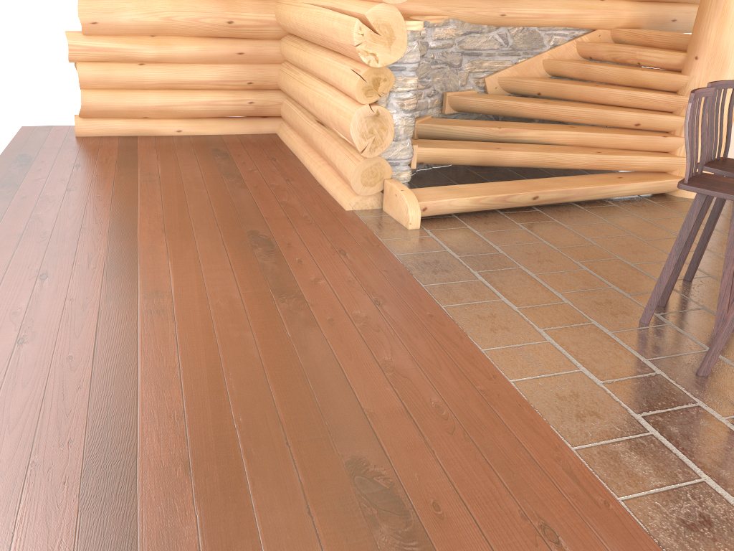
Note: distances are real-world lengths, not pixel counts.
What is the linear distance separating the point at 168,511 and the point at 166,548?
16 cm

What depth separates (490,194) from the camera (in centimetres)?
532

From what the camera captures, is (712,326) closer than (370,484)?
No

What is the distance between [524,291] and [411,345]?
106 centimetres

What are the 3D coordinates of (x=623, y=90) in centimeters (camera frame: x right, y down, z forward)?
(250, -180, 618)

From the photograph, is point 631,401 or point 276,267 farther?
point 276,267

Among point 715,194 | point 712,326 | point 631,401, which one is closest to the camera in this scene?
point 631,401

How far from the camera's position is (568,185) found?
224 inches

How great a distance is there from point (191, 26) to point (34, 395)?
5.47 metres

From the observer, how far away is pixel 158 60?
286 inches

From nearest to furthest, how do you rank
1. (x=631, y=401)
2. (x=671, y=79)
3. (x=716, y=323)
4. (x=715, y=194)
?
(x=631, y=401) < (x=715, y=194) < (x=716, y=323) < (x=671, y=79)

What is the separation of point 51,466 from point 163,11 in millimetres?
5911

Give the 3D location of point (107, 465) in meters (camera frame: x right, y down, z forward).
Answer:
(-1.00, 0.74, 2.47)

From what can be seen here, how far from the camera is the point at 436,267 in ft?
14.3

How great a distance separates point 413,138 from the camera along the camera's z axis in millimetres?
6132

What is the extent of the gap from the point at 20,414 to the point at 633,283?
3669 mm

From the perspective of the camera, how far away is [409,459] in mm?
2577

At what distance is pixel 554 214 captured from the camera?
5.55 m

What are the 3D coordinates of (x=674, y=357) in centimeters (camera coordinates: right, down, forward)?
(165, 44, 341)

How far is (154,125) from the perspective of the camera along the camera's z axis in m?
7.50

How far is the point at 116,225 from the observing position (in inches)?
189

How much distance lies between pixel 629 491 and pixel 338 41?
159 inches

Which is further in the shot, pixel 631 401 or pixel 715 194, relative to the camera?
pixel 715 194
